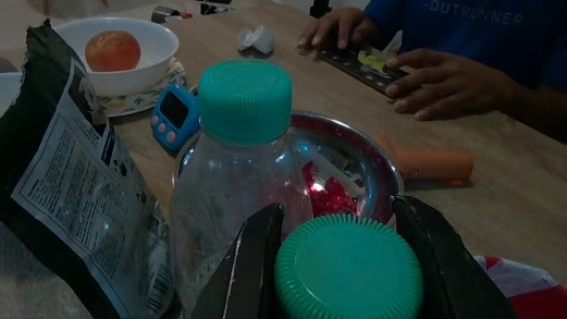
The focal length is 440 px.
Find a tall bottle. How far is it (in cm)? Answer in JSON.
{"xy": [243, 163], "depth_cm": 13.5}
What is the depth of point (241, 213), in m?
0.143
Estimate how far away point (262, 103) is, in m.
0.125
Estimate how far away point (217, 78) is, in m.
0.127
